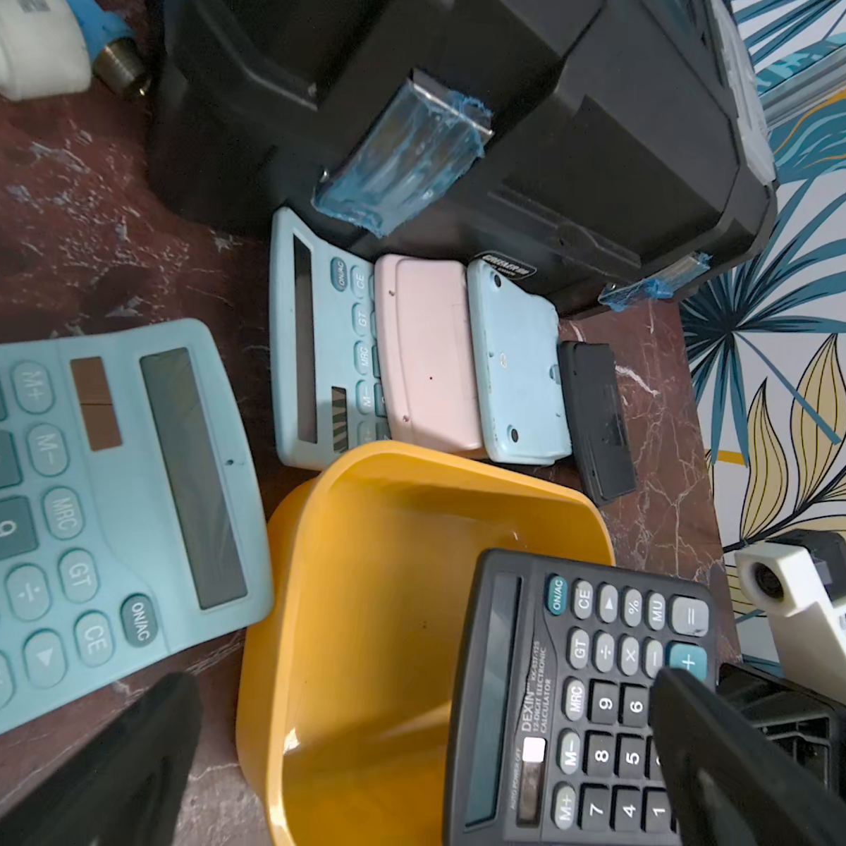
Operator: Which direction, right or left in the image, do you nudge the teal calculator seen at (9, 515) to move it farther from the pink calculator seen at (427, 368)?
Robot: left
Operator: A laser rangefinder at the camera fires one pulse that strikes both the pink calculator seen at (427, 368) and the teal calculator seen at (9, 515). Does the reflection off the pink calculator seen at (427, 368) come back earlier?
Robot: no
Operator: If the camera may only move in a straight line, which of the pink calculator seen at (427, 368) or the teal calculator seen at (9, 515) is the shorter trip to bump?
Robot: the teal calculator
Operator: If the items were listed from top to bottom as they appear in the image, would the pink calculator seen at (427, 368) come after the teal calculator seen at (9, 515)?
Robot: no
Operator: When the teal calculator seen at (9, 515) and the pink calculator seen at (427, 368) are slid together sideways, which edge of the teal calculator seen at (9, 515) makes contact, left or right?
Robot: right
